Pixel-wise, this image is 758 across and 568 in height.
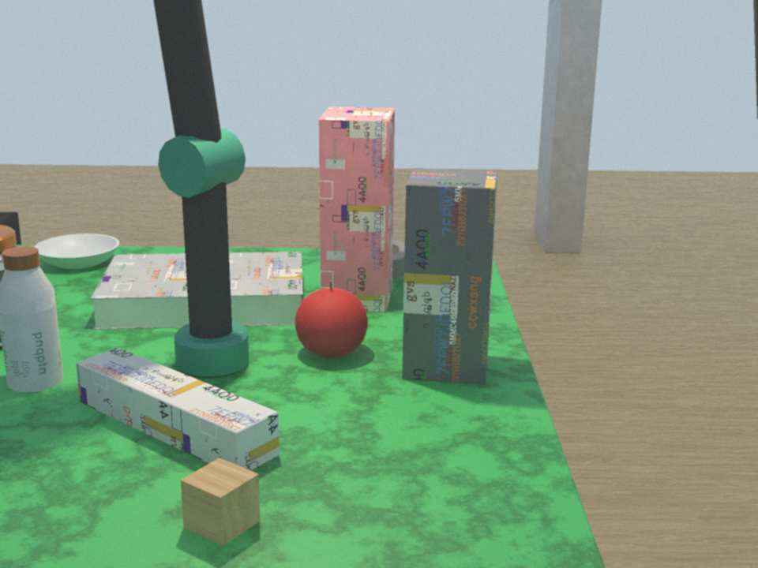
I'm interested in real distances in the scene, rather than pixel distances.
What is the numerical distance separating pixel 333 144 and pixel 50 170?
4.64 metres

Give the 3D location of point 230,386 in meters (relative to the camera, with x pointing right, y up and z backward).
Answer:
(-0.134, -0.093, -0.876)

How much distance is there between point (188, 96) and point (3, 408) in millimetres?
310

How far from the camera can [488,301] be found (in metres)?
0.86

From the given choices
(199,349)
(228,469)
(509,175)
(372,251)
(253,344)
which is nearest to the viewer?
(228,469)

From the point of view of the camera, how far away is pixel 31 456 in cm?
75.4

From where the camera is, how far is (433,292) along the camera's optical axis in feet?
2.83

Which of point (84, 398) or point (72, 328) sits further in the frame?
point (72, 328)

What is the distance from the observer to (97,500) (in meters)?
0.70

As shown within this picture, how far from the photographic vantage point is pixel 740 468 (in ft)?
7.68

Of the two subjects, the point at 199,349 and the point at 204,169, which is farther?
the point at 199,349

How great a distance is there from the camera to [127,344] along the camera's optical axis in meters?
0.97

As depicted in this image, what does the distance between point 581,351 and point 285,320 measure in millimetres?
2123

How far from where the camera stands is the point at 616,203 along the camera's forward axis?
4729mm

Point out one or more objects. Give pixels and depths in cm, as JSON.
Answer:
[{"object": "bottle", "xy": [28, 323], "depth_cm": 84.1}, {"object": "box", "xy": [178, 409], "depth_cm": 75.2}]

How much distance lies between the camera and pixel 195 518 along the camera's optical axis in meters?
0.66

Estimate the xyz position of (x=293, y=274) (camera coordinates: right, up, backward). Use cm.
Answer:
(-9.4, 1.1, -106.8)

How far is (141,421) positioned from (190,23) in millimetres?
332
